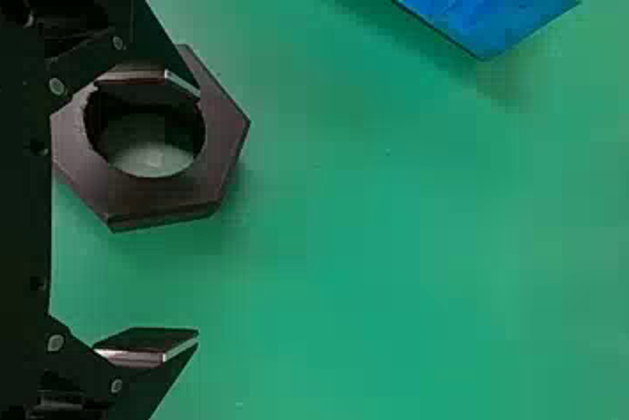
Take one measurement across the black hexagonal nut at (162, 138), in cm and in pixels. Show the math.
True span ≈ 8.3 cm
Opposite edges: (85, 202), (222, 90)
Span in the image = √((222 - 85)² + (202 - 90)²) = 177 px
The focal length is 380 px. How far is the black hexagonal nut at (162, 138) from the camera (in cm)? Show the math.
Depth = focal length × true span / span in the image = 380 × 8.3 / 177 = 17.8 cm
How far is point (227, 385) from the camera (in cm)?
22.7
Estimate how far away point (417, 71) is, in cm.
33.6
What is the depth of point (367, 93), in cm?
30.7
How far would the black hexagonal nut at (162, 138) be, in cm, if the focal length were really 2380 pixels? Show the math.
Depth = focal length × true span / span in the image = 2380 × 8.3 / 177 = 111.6 cm
